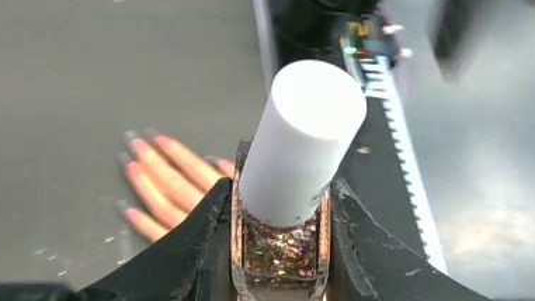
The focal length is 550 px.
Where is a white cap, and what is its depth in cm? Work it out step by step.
Pixel: (316, 107)
Edge pixels: (260, 124), (339, 163)
Size in pixels = sqrt((339 - 260)^2 + (163 - 124)^2) = 88 px
True size ≈ 1.4 cm
Depth = focal length * true size / size in pixels = 550 * 1.4 / 88 = 8.8 cm
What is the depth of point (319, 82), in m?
0.086
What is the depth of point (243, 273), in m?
0.110
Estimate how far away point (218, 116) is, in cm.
46.0
